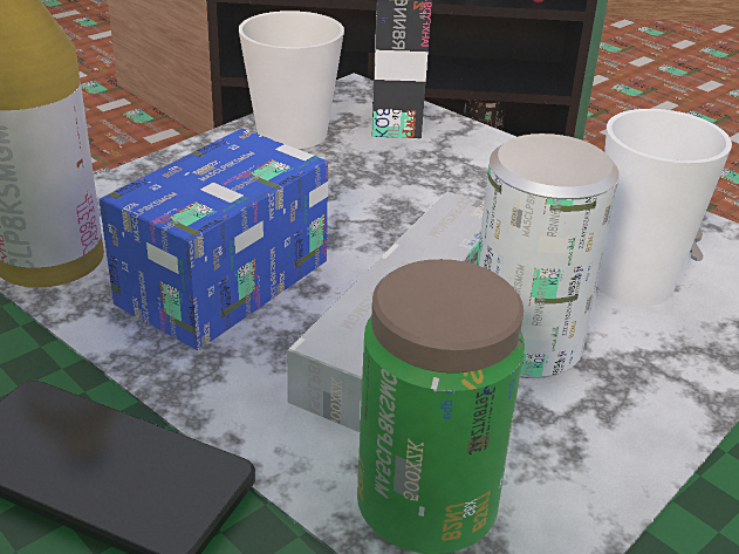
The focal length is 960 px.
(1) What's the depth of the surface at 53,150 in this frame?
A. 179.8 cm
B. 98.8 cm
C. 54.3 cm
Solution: C
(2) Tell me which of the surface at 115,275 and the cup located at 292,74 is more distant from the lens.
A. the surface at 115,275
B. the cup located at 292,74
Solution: B
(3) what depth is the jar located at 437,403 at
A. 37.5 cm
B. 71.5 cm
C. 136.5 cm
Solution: A
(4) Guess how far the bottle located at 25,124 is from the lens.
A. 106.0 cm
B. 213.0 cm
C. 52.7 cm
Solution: C
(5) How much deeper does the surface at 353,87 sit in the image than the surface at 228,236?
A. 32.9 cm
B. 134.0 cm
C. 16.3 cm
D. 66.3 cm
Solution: A
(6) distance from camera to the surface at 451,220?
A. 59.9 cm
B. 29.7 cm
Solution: A
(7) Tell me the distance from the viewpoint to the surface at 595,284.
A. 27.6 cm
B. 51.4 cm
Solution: B
